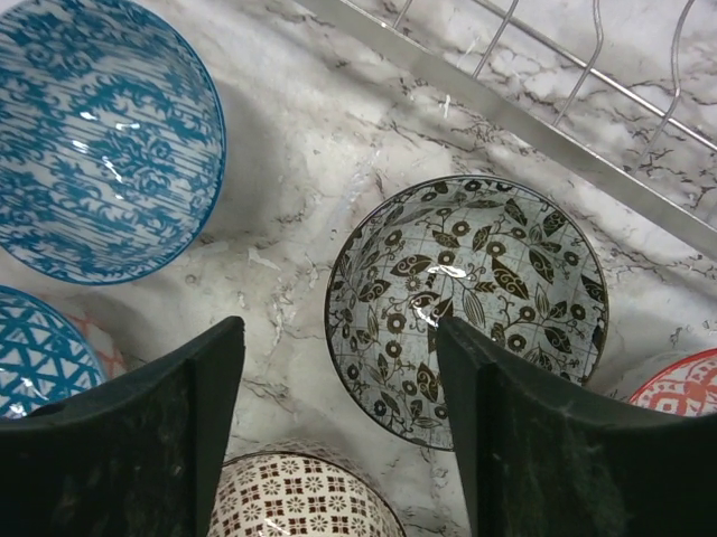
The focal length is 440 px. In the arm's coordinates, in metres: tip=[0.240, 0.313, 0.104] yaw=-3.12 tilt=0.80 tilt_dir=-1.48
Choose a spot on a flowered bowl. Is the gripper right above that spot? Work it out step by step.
Flowered bowl: pixel (476, 248)
Spot straight below the gripper: (350, 303)
Error right in the image ≈ 0.062 m
Error up in the image ≈ 0.023 m
Image right, in the arm's axes = (cos(yaw), sin(yaw)) = (cos(-3.12), sin(-3.12)) = (-1.000, -0.022)
Image up, in the arm's axes = (-sin(yaw), cos(yaw)) = (0.022, -1.000)
Move = error right · image right + error up · image up = 0.062 · (-1.000, -0.022) + 0.023 · (0.022, -1.000) = (-0.061, -0.024) m
New position = tip + move = (0.240, 0.313) + (-0.061, -0.024) = (0.179, 0.289) m
Length of the move = √((-0.061)² + (-0.024)²) = 0.066 m
Lined up (within 0.02 m)? 0.066 ≥ 0.02, so no
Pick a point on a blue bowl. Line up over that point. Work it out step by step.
Blue bowl: pixel (113, 133)
Spot straight below the gripper: (350, 303)
Error right in the image ≈ -0.123 m
Error up in the image ≈ 0.082 m
Image right, in the arm's axes = (cos(yaw), sin(yaw)) = (cos(-3.12), sin(-3.12)) = (-1.000, -0.022)
Image up, in the arm's axes = (-sin(yaw), cos(yaw)) = (0.022, -1.000)
Move = error right · image right + error up · image up = -0.123 · (-1.000, -0.022) + 0.082 · (0.022, -1.000) = (0.125, -0.079) m
New position = tip + move = (0.240, 0.313) + (0.125, -0.079) = (0.365, 0.234) m
Length of the move = √(0.125² + (-0.079)²) = 0.148 m
Lined up already (within 0.02 m)? 0.148 ≥ 0.02, so no
